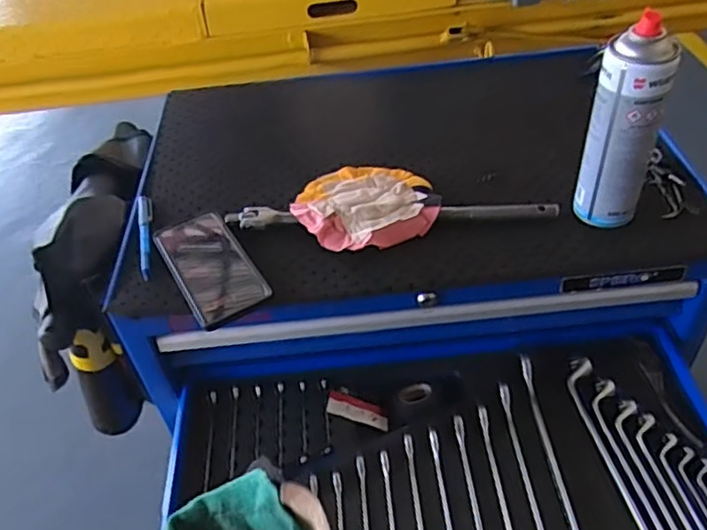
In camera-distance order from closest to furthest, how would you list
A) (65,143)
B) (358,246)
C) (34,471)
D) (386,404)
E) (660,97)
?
(660,97) < (358,246) < (386,404) < (34,471) < (65,143)

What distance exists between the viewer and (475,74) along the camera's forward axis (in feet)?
2.451

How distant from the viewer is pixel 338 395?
0.719 meters

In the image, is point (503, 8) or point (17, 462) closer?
point (503, 8)

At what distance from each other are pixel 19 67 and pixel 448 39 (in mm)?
718

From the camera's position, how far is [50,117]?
257.0 centimetres

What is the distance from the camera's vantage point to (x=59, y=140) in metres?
2.484

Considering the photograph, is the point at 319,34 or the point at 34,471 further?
the point at 34,471

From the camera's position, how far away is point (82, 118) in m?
2.491

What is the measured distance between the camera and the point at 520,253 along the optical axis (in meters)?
0.651

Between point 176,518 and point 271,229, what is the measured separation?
0.474m

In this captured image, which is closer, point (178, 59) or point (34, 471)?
point (178, 59)

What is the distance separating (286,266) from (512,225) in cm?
24.2

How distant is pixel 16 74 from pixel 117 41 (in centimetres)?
18.3

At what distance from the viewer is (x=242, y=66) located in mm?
1076

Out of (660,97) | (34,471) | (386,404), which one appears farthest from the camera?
(34,471)

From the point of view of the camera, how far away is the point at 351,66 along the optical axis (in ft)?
3.550

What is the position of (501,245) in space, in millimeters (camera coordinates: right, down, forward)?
(153, -21, 654)

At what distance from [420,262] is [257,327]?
184mm

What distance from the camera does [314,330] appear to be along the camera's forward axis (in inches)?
26.57

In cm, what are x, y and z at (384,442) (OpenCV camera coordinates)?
(3.3, 19.0, 67.4)

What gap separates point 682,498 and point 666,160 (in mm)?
358

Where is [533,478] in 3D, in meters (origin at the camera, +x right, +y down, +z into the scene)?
(0.183, 0.217, 0.642)
